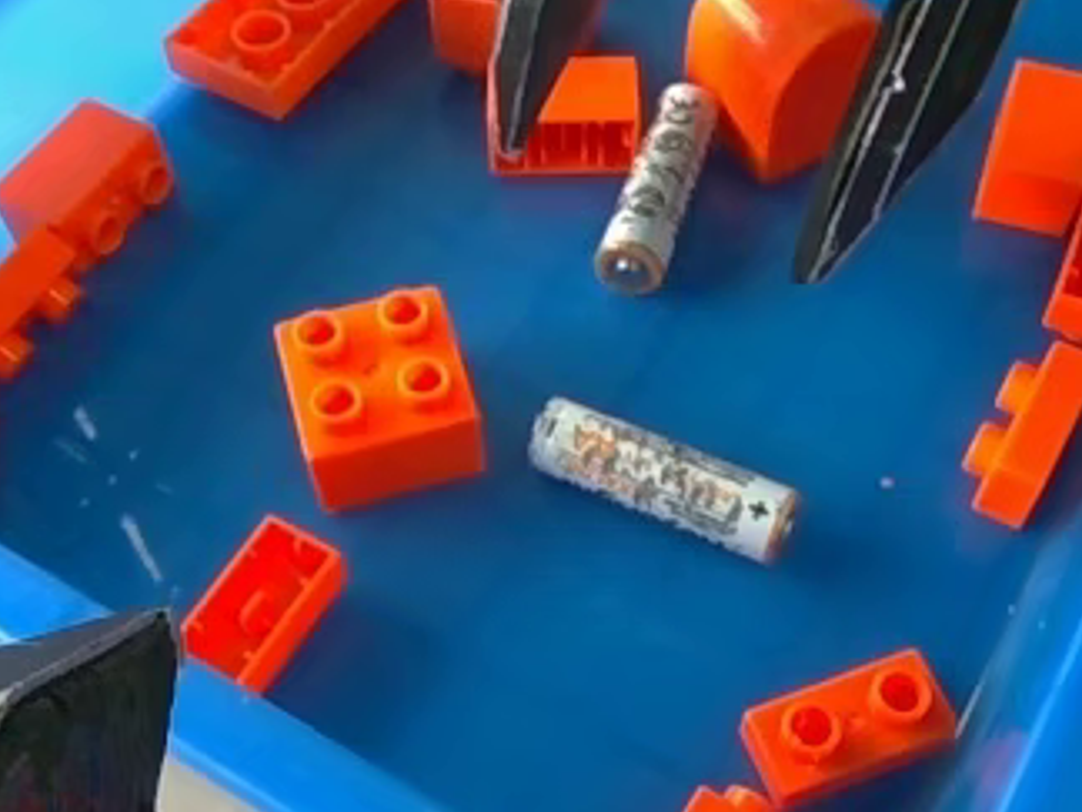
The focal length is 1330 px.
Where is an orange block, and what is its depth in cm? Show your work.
Location: (382, 402)
Opposite edges: (355, 307), (407, 490)
Span in the image = √((407 − 355)² + (490 − 307)²) = 190 px
Actual span ≈ 3.3 cm
Depth = focal length × actual span ÷ span in the image = 1330 × 3.3 ÷ 190 = 23.1 cm
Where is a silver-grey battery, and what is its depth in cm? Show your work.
Location: (696, 492)
Opposite edges: (534, 425), (790, 531)
Span in the image = √((790 − 534)² + (531 − 425)²) = 277 px
Actual span ≈ 4.6 cm
Depth = focal length × actual span ÷ span in the image = 1330 × 4.6 ÷ 277 = 22.1 cm
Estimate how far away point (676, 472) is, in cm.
21.7
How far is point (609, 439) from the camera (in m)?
0.22
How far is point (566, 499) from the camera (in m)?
0.23
